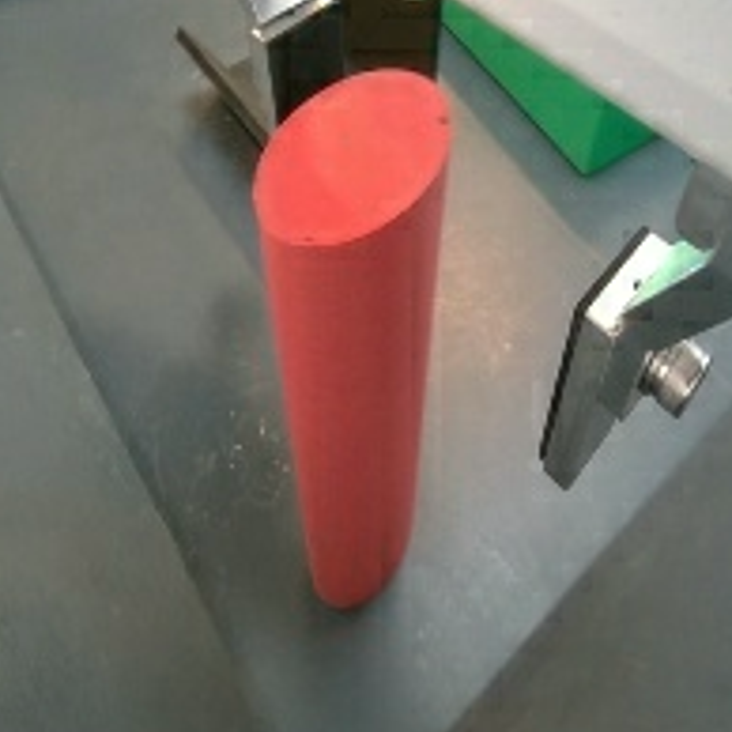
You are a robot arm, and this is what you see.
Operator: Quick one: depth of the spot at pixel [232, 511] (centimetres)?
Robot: 25.9cm
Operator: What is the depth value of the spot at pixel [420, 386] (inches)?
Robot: 6.7in
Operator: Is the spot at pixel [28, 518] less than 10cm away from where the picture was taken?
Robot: no
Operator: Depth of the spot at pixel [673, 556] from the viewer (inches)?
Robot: 8.3in
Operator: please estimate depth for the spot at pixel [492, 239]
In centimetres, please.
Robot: 33.6cm
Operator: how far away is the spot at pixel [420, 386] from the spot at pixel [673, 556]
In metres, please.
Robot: 0.119m
